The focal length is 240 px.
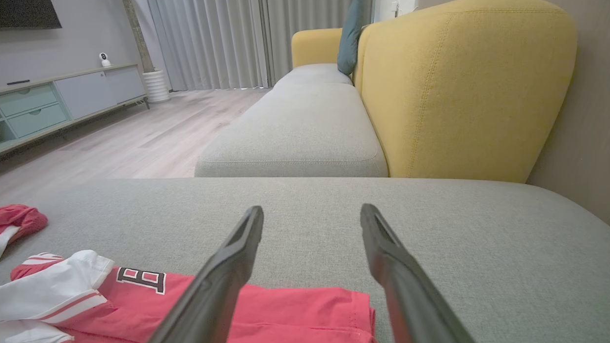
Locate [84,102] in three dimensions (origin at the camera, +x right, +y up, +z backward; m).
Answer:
(-1.947, 0.608, -2.146)

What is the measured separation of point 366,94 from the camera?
1224mm

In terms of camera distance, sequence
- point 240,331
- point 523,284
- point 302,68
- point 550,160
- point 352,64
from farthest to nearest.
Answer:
point 302,68 → point 352,64 → point 550,160 → point 523,284 → point 240,331

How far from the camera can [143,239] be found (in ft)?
1.130

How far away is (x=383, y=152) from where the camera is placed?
0.746 m

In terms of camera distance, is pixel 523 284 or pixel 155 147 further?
pixel 155 147

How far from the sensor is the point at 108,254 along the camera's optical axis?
12.65 inches

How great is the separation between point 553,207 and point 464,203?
0.156 m

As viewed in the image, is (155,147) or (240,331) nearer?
(240,331)

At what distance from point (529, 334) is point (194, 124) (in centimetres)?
246.2

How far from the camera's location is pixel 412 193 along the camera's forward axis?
41.5 cm

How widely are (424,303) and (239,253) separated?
5.8cm

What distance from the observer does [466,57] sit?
46.3cm

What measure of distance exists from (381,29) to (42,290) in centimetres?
125.5

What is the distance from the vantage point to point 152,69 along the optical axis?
10.454ft

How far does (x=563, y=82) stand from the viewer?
0.454m

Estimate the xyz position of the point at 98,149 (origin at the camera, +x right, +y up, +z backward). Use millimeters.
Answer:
(-1564, 165, -1835)

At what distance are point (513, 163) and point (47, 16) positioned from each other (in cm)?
341.1

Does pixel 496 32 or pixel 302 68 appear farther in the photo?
pixel 302 68

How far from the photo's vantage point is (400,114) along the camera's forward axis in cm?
60.8

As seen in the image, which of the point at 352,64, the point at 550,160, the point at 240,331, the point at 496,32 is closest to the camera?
the point at 240,331

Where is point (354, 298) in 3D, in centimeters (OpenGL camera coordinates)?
(4.7, -12.0, -21.8)

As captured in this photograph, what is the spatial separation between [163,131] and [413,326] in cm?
244.2
